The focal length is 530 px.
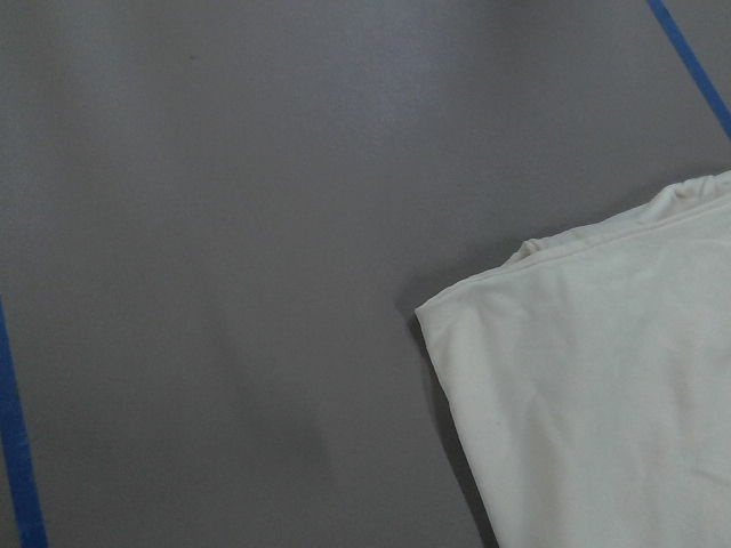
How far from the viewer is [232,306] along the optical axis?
249mm

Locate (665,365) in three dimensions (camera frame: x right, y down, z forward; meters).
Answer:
(0.145, 0.043, 0.257)

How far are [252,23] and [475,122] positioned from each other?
0.443 feet

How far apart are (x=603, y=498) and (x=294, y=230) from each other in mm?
189

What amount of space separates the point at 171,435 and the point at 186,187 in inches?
4.64

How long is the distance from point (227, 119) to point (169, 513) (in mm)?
189

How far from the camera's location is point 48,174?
10.20 inches

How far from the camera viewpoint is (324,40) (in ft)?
0.968

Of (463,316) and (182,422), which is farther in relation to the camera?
(463,316)

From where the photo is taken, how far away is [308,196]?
0.878 ft

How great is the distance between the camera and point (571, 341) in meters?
0.254

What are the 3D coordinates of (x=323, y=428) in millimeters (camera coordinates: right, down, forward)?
(-19, 68, 237)

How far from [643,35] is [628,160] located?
0.087 meters

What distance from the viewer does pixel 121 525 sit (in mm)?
219

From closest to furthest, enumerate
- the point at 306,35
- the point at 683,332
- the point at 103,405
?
the point at 103,405 < the point at 683,332 < the point at 306,35

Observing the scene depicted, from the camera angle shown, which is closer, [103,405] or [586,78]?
[103,405]

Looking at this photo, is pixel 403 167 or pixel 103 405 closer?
pixel 103 405

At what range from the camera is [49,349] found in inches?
9.30

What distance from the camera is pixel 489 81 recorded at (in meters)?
0.297

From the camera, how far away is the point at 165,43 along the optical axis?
28.6 cm

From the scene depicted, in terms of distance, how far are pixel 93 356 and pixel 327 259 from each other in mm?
114

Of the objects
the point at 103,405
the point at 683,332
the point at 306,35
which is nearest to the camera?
the point at 103,405

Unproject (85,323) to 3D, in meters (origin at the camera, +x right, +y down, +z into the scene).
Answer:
(-0.127, 0.021, 0.241)
